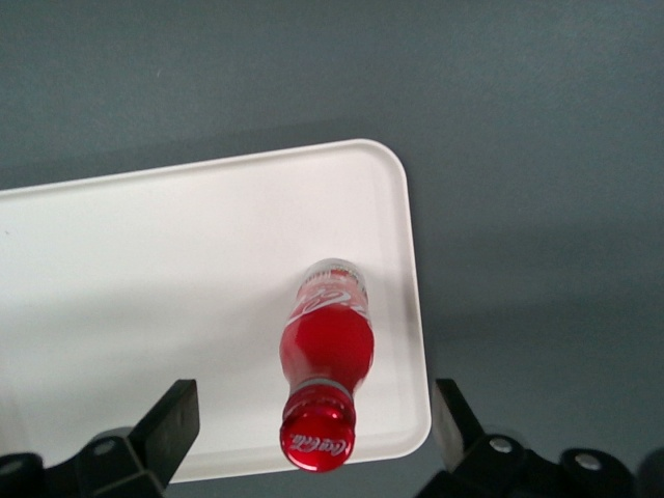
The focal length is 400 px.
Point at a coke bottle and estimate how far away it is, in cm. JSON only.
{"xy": [326, 350], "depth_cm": 19.2}
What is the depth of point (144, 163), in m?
0.308
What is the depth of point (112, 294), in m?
0.326
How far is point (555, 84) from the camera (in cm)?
29.6
